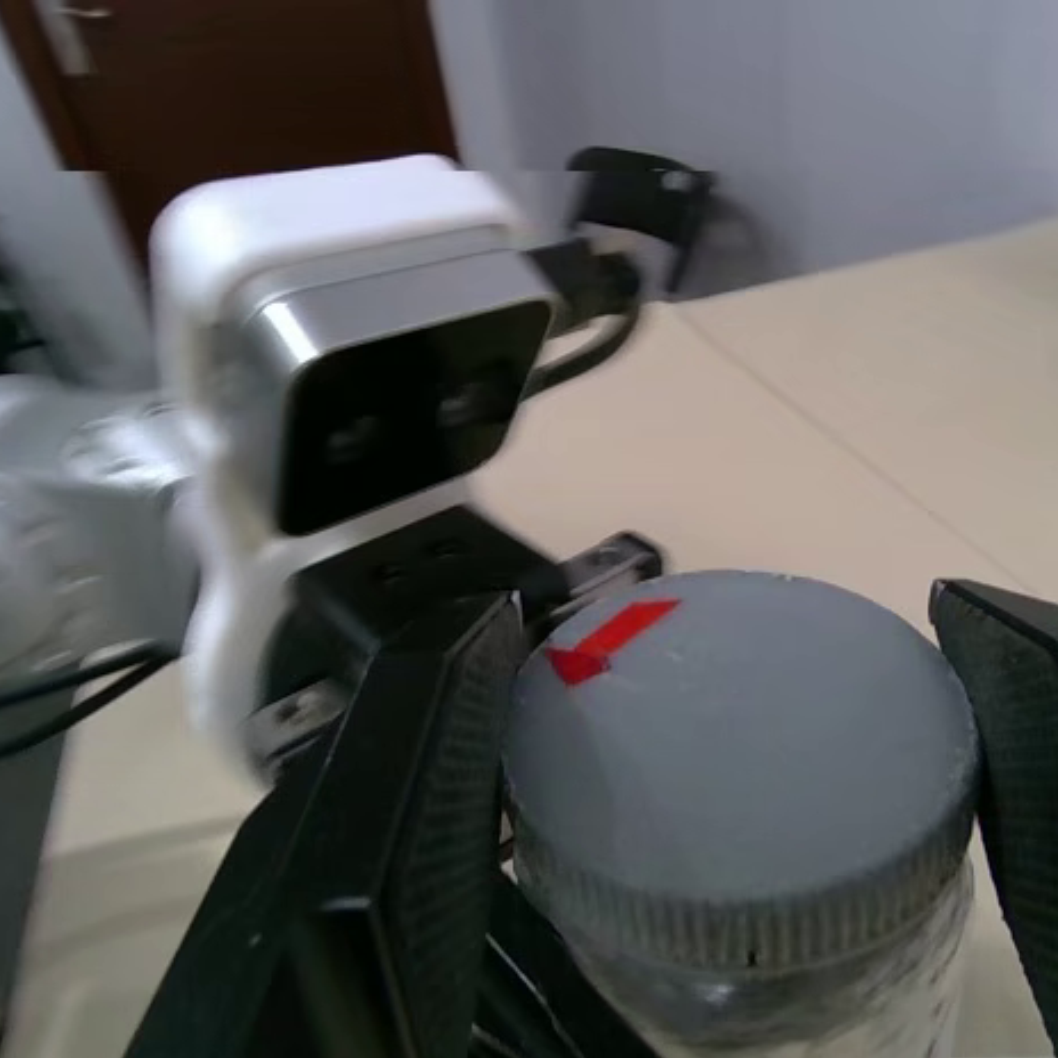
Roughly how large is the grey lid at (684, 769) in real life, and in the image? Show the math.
Actual span ≈ 4.3 cm
Edge pixels: (507, 769), (977, 769)
Span in pixels = 977 - 507 = 470 px
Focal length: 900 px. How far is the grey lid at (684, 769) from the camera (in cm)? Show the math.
Distance = focal length * actual span / span in pixels = 900 * 4.3 / 470 = 8.2 cm
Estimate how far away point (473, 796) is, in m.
0.076
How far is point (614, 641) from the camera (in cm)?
9.7
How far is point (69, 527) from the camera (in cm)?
18.6
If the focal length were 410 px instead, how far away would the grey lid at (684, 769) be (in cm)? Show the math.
Distance = focal length * actual span / span in pixels = 410 * 4.3 / 470 = 3.8 cm
